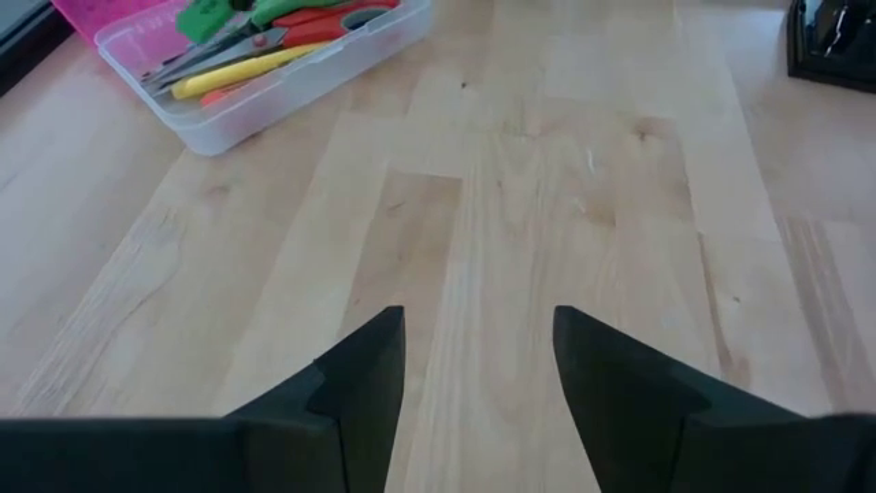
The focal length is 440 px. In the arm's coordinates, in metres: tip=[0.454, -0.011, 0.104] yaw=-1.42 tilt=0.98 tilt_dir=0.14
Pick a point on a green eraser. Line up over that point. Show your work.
Green eraser: at (193, 25)
Where the gripper would land: (462, 436)
Offset right in the image: about -0.193 m
Offset up in the image: about 0.274 m
Image right, in the arm's axes = (cos(yaw), sin(yaw)) = (cos(-1.42), sin(-1.42)) = (0.150, -0.989)
Image up, in the arm's axes = (-sin(yaw), cos(yaw)) = (0.989, 0.150)
Move = offset right * image right + offset up * image up = -0.193 * (0.150, -0.989) + 0.274 * (0.989, 0.150) = (0.242, 0.232) m
Goal = tip + move = (0.454, -0.011) + (0.242, 0.232) = (0.696, 0.221) m
Length of the move = sqrt(0.242^2 + 0.232^2) = 0.335 m
Lined up before the move (within 0.02 m)? 0.335 >= 0.02, so no
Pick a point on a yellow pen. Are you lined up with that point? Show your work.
Yellow pen: at (238, 73)
Where the gripper would land: (462, 436)
Offset right in the image: about -0.158 m
Offset up in the image: about 0.245 m
Image right, in the arm's axes = (cos(yaw), sin(yaw)) = (cos(-1.42), sin(-1.42)) = (0.150, -0.989)
Image up, in the arm's axes = (-sin(yaw), cos(yaw)) = (0.989, 0.150)
Move = offset right * image right + offset up * image up = -0.158 * (0.150, -0.989) + 0.245 * (0.989, 0.150) = (0.219, 0.193) m
Goal = tip + move = (0.454, -0.011) + (0.219, 0.193) = (0.673, 0.182) m
Length of the move = sqrt(0.219^2 + 0.193^2) = 0.292 m
Lined up (within 0.02 m)? 0.292 >= 0.02, so no
